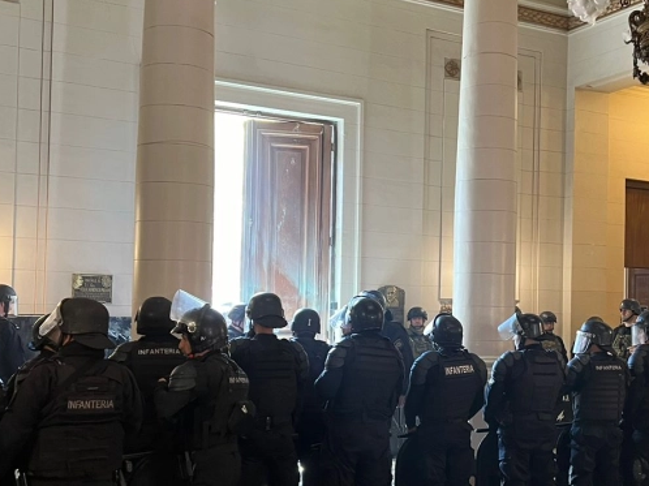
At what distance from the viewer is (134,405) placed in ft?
13.6

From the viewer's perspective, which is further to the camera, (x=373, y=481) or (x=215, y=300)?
(x=215, y=300)

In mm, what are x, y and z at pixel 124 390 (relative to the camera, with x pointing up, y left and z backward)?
(-713, 957, -4085)

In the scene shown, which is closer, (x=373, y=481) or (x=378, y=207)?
(x=373, y=481)

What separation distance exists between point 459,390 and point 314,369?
115 centimetres

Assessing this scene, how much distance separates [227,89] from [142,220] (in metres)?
4.23

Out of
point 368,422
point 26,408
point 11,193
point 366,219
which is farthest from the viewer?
point 366,219

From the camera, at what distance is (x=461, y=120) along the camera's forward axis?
8.89m

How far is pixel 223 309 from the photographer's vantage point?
30.2 ft

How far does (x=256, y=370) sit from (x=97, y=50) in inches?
252

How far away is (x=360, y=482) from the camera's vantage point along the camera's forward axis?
17.9 feet

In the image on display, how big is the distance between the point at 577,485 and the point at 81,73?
735cm

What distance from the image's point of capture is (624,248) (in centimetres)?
1348

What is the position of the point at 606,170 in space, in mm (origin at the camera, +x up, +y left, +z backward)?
(1191, -4579, -13077)

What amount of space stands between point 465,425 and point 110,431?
2.72 metres

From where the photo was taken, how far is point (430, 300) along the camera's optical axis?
11.9 meters

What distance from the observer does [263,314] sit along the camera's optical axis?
531cm

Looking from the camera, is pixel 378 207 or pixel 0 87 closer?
pixel 0 87

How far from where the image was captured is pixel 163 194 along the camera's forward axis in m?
6.98

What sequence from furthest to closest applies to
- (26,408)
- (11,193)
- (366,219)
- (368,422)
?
1. (366,219)
2. (11,193)
3. (368,422)
4. (26,408)

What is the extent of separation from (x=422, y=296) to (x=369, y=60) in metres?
3.44

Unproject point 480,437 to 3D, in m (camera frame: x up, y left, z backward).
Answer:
(-2.03, -1.63, -8.47)

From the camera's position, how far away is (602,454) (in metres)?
6.19
